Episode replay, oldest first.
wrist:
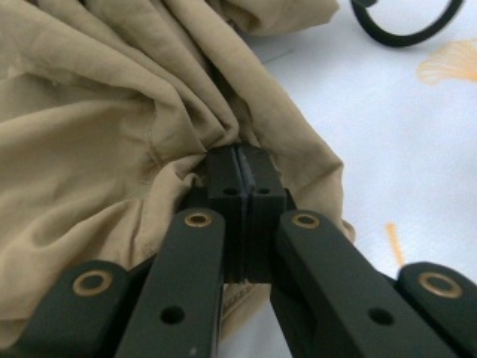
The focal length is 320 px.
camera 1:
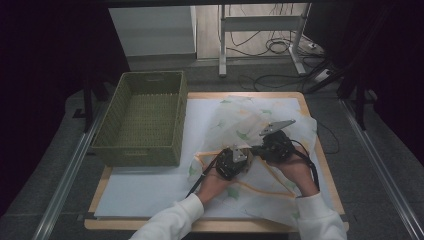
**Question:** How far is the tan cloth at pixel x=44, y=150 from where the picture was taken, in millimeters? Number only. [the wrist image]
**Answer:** 103

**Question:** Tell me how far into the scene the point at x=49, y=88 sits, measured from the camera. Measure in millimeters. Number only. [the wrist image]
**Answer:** 112

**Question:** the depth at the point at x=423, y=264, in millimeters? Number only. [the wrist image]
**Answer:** 63

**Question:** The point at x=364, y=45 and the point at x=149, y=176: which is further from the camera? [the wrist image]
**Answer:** point at x=364, y=45

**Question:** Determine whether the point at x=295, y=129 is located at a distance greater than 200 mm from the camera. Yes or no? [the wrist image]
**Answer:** No

